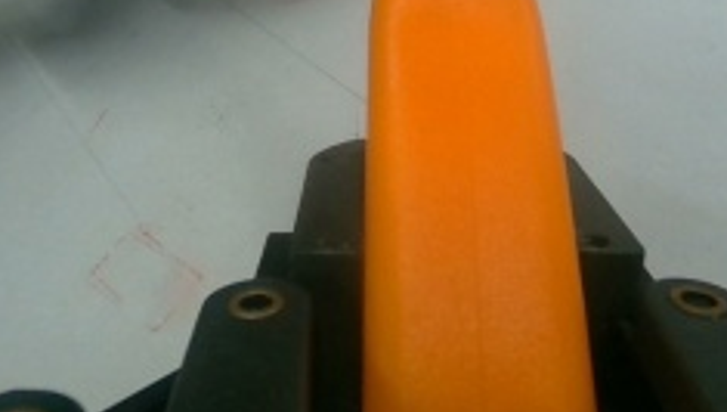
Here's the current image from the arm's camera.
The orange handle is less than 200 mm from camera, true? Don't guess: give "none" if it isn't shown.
Yes
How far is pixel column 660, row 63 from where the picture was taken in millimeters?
It's 219 mm away.
